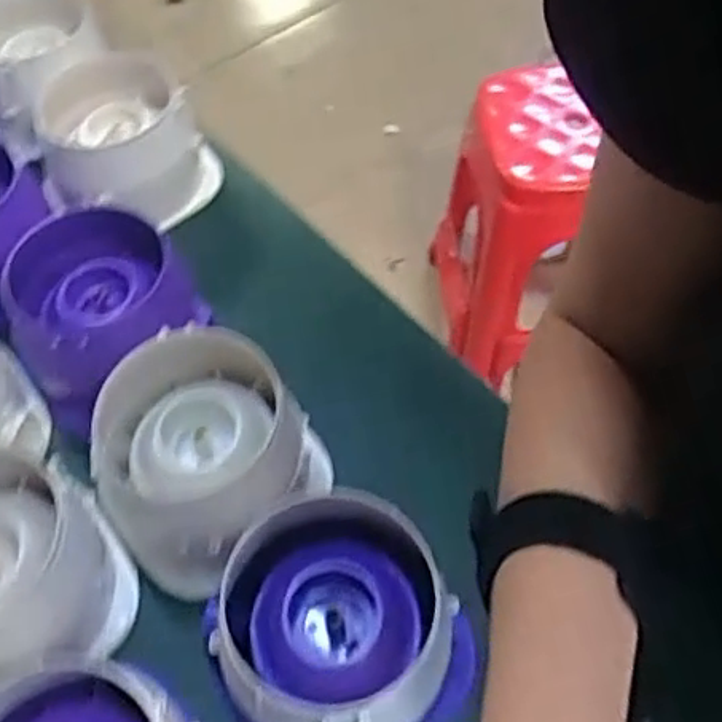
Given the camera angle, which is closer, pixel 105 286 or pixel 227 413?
pixel 227 413

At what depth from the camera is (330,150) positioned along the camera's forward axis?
2066 mm

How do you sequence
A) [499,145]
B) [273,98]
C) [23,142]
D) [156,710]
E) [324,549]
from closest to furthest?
[156,710] → [324,549] → [23,142] → [499,145] → [273,98]

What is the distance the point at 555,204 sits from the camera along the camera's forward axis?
1.267 meters

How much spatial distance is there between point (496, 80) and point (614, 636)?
3.816 feet

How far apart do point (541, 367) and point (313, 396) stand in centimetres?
39.5

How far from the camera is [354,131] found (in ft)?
6.729

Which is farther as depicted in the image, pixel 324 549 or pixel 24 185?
pixel 24 185

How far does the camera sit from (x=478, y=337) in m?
1.499

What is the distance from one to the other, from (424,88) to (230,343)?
60.91 inches

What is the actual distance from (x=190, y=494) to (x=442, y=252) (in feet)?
4.057

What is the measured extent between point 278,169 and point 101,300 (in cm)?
145.3

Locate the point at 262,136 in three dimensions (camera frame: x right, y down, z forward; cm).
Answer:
(-22.1, -50.8, 197.0)

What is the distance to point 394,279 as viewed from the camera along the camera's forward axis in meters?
1.740

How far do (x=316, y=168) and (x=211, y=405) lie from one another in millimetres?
1572

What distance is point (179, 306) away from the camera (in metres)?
0.660

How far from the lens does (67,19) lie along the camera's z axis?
82.9 cm

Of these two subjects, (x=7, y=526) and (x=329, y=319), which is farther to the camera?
(x=329, y=319)

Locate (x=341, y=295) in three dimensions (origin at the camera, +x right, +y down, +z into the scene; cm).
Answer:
(-1.5, -5.3, 70.8)

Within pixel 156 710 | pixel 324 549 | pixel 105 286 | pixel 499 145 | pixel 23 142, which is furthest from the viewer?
pixel 499 145

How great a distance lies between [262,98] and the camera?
6.222ft

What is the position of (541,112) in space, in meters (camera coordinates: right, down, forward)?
(0.263, -0.364, 1.286)

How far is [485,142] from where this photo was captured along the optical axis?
1290mm
